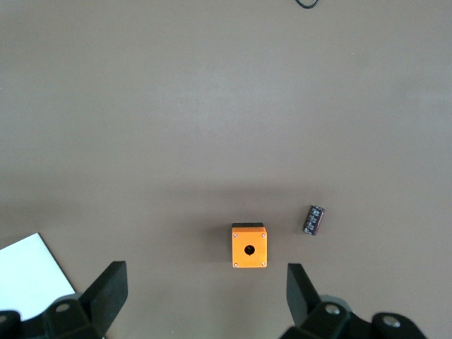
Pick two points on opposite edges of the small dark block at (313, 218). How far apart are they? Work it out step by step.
Real span ≈ 6.6 cm
Endpoints: (308, 234), (318, 206)
Span in pixels = sqrt((318 - 308)^2 + (234 - 206)^2) = 30 px
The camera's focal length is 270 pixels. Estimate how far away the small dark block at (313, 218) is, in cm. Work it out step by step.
Distance = focal length * real span / span in pixels = 270 * 6.6 / 30 = 59.4 cm
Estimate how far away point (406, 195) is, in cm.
61.6
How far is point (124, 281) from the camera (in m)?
0.152
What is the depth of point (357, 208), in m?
0.620
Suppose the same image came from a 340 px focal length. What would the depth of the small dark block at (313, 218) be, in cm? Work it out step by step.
Distance = focal length * real span / span in pixels = 340 * 6.6 / 30 = 74.8 cm
